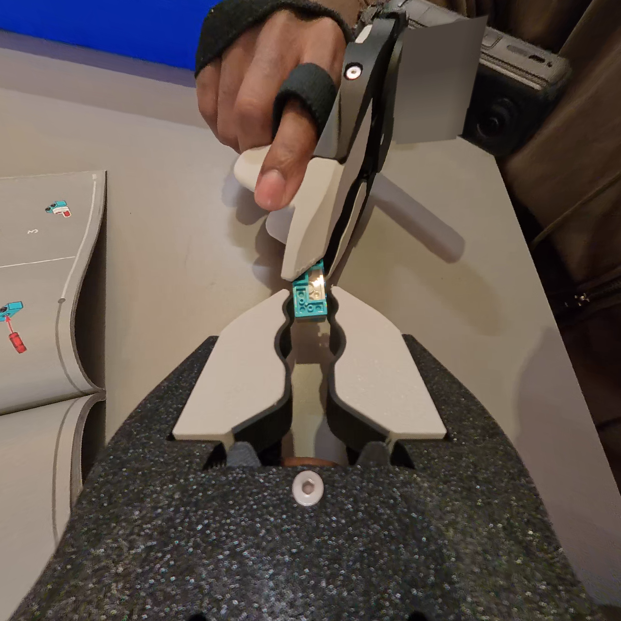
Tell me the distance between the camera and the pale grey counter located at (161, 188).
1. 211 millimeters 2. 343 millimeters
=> 1
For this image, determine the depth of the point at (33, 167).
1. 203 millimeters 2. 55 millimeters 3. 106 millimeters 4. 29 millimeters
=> 1
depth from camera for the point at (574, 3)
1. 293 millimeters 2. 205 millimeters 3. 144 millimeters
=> 2
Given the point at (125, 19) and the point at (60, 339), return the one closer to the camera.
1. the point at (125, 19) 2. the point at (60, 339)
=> 2
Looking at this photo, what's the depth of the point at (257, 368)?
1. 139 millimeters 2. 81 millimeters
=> 2
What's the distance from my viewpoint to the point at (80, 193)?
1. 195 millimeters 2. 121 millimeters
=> 1
